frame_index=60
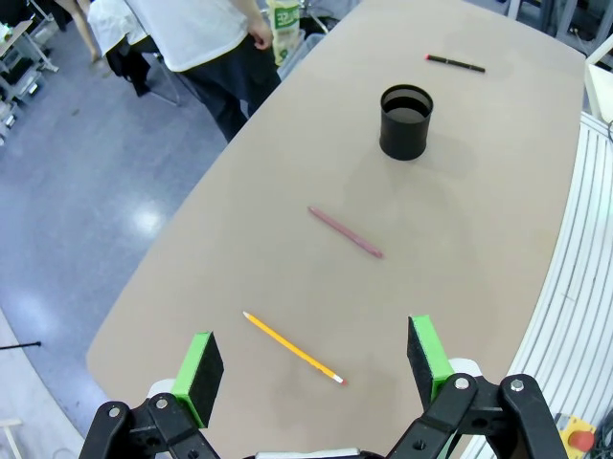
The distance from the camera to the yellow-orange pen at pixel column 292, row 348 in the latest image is 48.0 centimeters.
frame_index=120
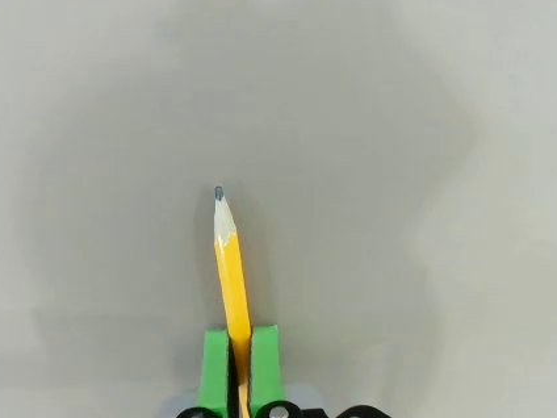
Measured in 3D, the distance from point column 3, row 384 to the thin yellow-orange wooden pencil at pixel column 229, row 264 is 11.3 centimeters.
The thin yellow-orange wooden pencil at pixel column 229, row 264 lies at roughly 13.9 centimeters from the camera.
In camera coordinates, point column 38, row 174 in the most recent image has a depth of 13.1 centimeters.
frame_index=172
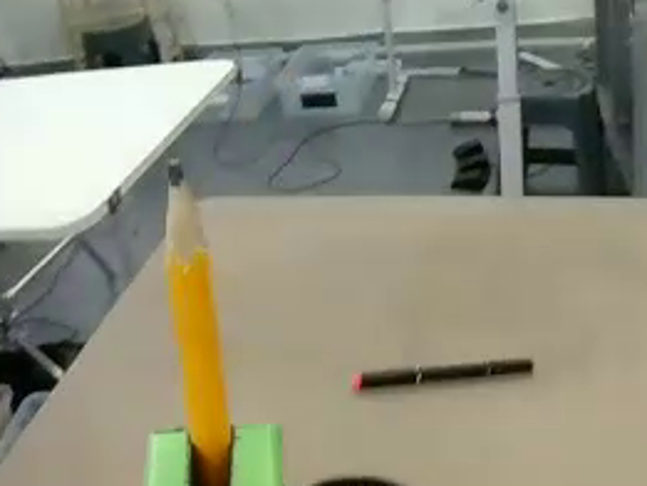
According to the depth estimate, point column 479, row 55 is 434.0 centimeters from the camera.
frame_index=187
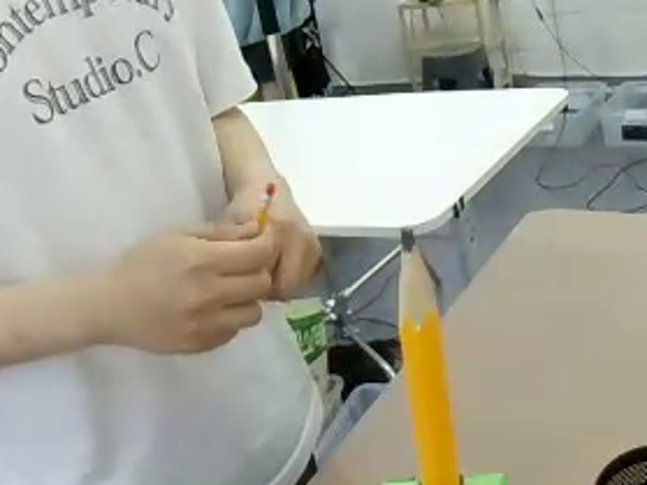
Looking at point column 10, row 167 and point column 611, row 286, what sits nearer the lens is point column 10, row 167.
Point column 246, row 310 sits 55.4 centimeters from the camera.
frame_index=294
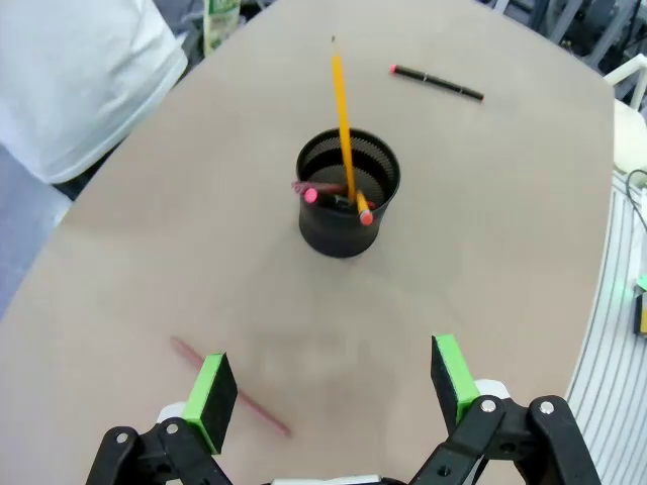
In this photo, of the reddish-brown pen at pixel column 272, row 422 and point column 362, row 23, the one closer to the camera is the reddish-brown pen at pixel column 272, row 422.
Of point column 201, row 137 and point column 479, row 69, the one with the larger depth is point column 479, row 69.
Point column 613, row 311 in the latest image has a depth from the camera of 49.0 centimeters.
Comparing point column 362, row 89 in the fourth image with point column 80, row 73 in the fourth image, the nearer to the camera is point column 80, row 73 in the fourth image.
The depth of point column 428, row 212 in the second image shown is 14.5 centimeters.
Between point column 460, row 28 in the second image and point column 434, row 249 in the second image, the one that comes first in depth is point column 460, row 28 in the second image.
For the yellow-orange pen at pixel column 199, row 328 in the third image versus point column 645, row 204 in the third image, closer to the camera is the yellow-orange pen at pixel column 199, row 328 in the third image.
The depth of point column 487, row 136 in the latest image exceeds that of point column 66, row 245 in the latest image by 7.3 centimeters.
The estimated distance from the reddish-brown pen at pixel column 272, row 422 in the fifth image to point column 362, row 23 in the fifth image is 55.0 centimeters.
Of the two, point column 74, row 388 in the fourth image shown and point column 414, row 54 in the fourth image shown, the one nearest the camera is point column 74, row 388 in the fourth image shown.
